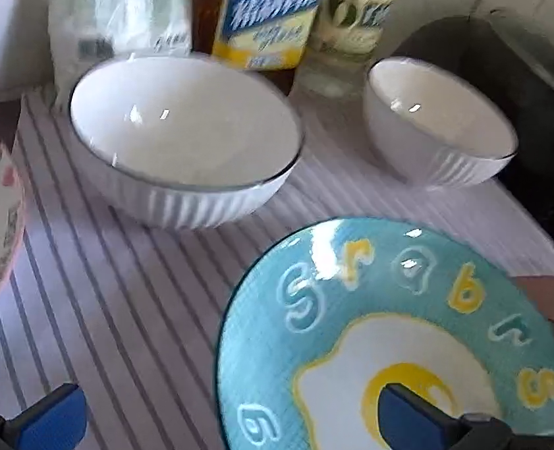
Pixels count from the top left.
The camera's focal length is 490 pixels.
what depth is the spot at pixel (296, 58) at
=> About 34.9 cm.
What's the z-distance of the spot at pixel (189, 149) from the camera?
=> About 27.7 cm.
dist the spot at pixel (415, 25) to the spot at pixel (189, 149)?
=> About 33.6 cm.
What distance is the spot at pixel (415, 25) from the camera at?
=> About 48.5 cm.
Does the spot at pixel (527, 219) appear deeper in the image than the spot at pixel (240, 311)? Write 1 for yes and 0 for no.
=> 1
